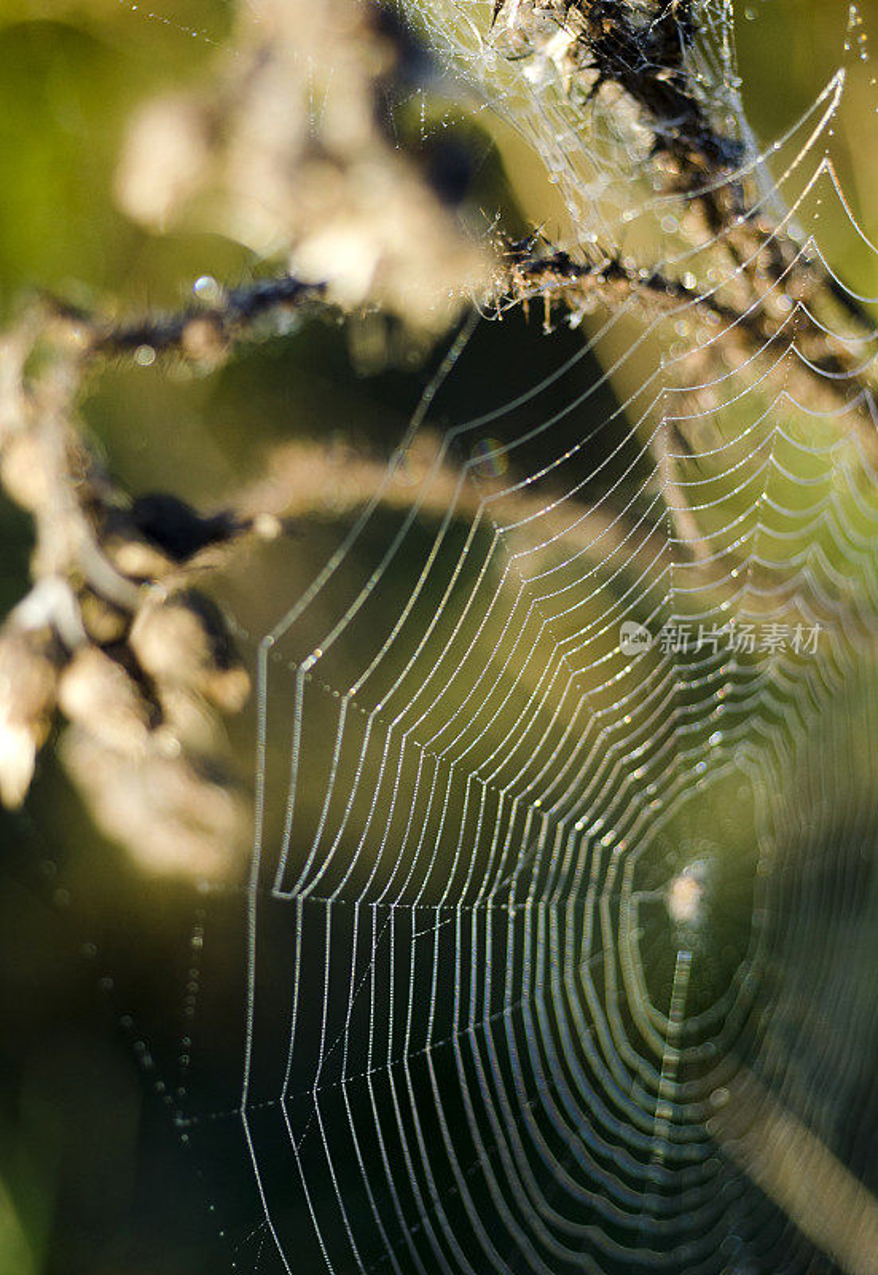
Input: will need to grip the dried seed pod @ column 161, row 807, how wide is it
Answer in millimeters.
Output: 9 mm
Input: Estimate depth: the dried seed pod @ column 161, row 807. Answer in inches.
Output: Depth: 4.9 in.
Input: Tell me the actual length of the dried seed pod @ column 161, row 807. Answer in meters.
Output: 0.017 m, roughly.
